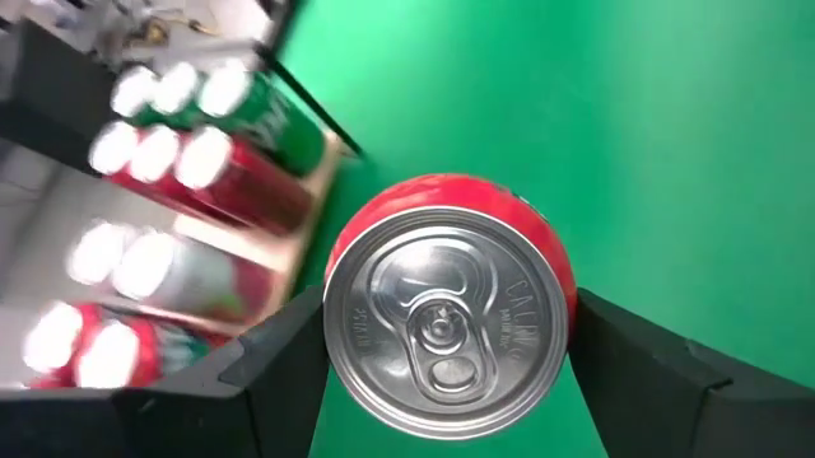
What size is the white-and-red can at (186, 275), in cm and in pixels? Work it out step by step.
True span ≈ 12.5 cm
Opposite edges: (122, 260), (267, 295)
Span in the image = √((267 − 122)² + (295 − 260)²) = 149 px
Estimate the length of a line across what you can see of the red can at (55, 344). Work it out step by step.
True span ≈ 6.8 cm
Opposite edges: (39, 381), (74, 305)
Span in the image = √((74 − 39)² + (381 − 305)²) = 84 px
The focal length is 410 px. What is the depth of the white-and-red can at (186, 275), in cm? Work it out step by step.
Distance from the camera = focal length × true span / span in the image = 410 × 12.5 / 149 = 34.4 cm
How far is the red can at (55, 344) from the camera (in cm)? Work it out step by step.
Distance from the camera = focal length × true span / span in the image = 410 × 6.8 / 84 = 33.2 cm
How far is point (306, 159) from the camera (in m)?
0.43
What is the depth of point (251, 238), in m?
0.45
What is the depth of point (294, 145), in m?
0.41
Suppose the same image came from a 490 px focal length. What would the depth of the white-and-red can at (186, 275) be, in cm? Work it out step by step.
Distance from the camera = focal length × true span / span in the image = 490 × 12.5 / 149 = 41.1 cm
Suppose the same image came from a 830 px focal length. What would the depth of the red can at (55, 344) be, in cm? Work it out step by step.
Distance from the camera = focal length × true span / span in the image = 830 × 6.8 / 84 = 67.2 cm
